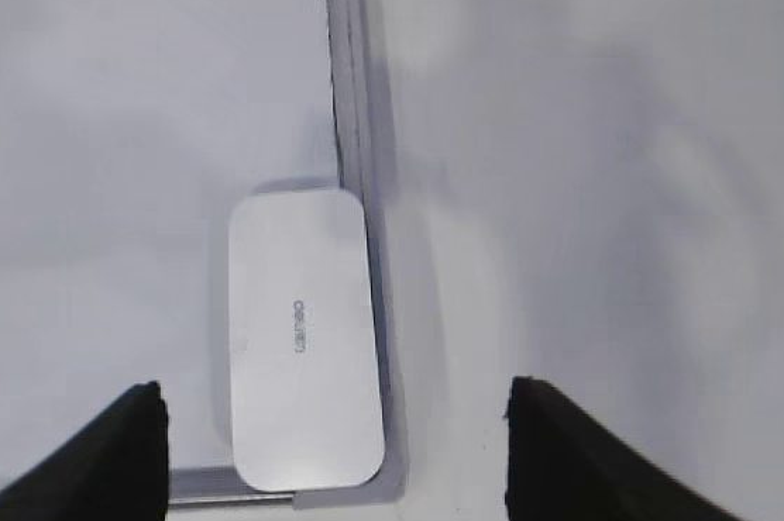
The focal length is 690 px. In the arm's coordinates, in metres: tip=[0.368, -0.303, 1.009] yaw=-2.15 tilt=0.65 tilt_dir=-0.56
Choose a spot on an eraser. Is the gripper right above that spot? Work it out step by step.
Eraser: pixel (305, 337)
Spot straight below the gripper: (335, 433)
Offset right in the image ≈ -0.013 m
Offset up in the image ≈ 0.039 m
Image right, in the arm's axes = (cos(yaw), sin(yaw)) = (cos(-2.15), sin(-2.15)) = (-0.547, -0.837)
Image up, in the arm's axes = (-sin(yaw), cos(yaw)) = (0.837, -0.547)
Move = offset right * image right + offset up * image up = -0.013 * (-0.547, -0.837) + 0.039 * (0.837, -0.547) = (0.040, -0.010) m
Goal = tip + move = (0.368, -0.303) + (0.040, -0.010) = (0.408, -0.313) m
Distance to move = sqrt(0.040^2 + (-0.010)^2) = 0.041 m
Lined up (within 0.02 m)? 0.041 >= 0.02, so no
